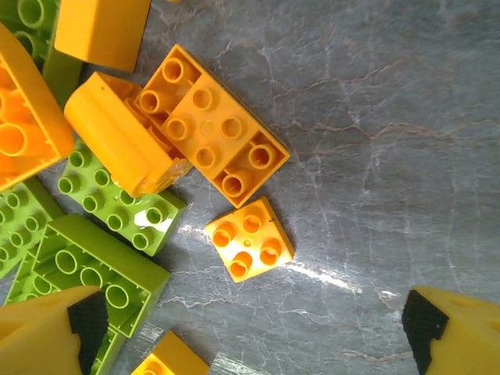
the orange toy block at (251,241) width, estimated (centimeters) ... 3.2
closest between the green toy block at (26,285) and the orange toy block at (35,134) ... orange toy block
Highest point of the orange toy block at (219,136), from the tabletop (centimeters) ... 2.3
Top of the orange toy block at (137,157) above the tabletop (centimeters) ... 3.5
